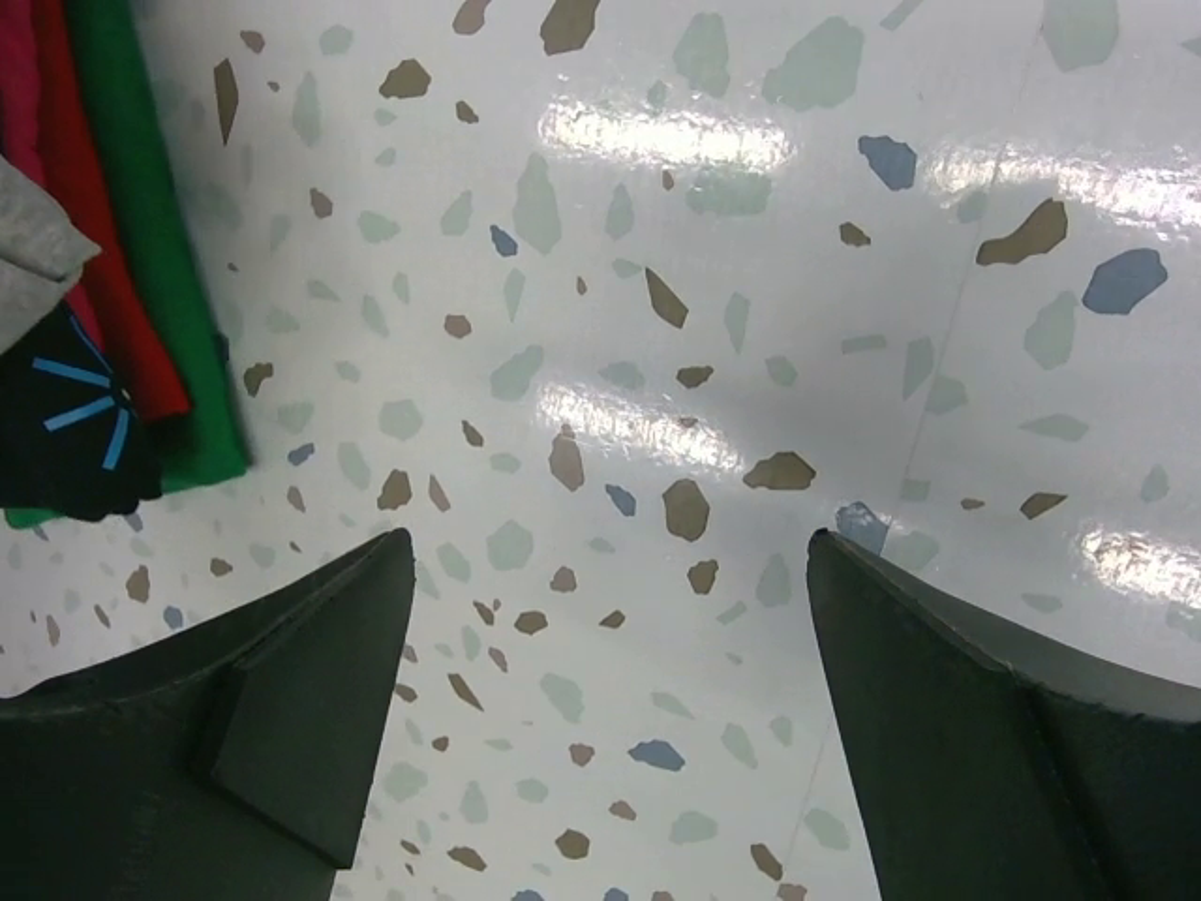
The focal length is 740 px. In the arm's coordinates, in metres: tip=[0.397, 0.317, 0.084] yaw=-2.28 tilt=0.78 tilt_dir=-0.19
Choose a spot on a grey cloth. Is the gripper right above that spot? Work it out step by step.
Grey cloth: pixel (44, 252)
Going straight down, the gripper lands at: (717, 476)
Gap right in the picture: about -0.167 m
Gap up in the picture: about 0.062 m
Picture right, in the arm's axes = (cos(yaw), sin(yaw)) = (cos(-2.28), sin(-2.28)) = (-0.651, -0.759)
Picture up, in the arm's axes = (-sin(yaw), cos(yaw)) = (0.759, -0.651)
Move = gap right * picture right + gap up * picture up = -0.167 * (-0.651, -0.759) + 0.062 * (0.759, -0.651) = (0.156, 0.086) m
Goal = tip + move = (0.397, 0.317) + (0.156, 0.086) = (0.553, 0.403) m
Distance to move = sqrt(0.156^2 + 0.086^2) = 0.178 m
Lined up (within 0.02 m)? 0.178 >= 0.02, so no
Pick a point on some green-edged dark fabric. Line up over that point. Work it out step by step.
Green-edged dark fabric: pixel (201, 449)
Going straight down, the gripper lands at: (717, 476)
Gap right in the picture: about -0.208 m
Gap up in the picture: about -0.008 m, after correcting for the viewing angle (in raw pixels, the point is above the landing spot)
Picture right, in the arm's axes = (cos(yaw), sin(yaw)) = (cos(-2.28), sin(-2.28)) = (-0.651, -0.759)
Picture up, in the arm's axes = (-sin(yaw), cos(yaw)) = (0.759, -0.651)
Move = gap right * picture right + gap up * picture up = -0.208 * (-0.651, -0.759) + (-0.008) * (0.759, -0.651) = (0.129, 0.163) m
Goal = tip + move = (0.397, 0.317) + (0.129, 0.163) = (0.526, 0.480) m
Distance to move = sqrt(0.129^2 + 0.163^2) = 0.208 m
Lined up to begin with (within 0.02 m)? 0.208 >= 0.02, so no
